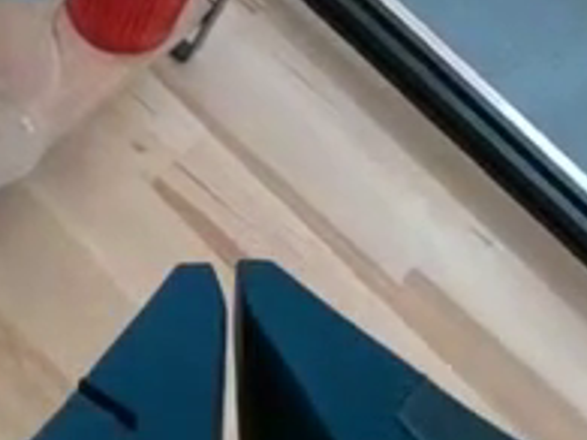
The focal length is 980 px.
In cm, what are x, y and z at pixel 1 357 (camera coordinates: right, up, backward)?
(-12.5, -5.9, -40.9)

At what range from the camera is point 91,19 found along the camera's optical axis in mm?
405

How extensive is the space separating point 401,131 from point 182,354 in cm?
45.0

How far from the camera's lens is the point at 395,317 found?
0.484 meters

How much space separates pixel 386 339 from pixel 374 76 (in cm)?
14.0

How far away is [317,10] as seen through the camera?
52.7cm

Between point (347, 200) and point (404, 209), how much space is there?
31 millimetres

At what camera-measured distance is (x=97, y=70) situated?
1.379ft

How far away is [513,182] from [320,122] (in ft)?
0.342

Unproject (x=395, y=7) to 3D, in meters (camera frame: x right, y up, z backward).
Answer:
(0.054, 0.117, -0.546)

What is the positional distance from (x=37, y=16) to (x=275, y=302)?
21.5cm

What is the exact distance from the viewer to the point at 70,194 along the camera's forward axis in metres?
0.445

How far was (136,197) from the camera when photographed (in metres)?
0.456

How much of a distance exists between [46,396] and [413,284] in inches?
7.33

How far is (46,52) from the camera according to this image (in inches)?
12.92

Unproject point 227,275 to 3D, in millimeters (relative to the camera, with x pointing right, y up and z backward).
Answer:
(-32, -25, -460)

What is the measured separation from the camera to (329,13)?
525 millimetres

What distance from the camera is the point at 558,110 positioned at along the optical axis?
1.718 metres
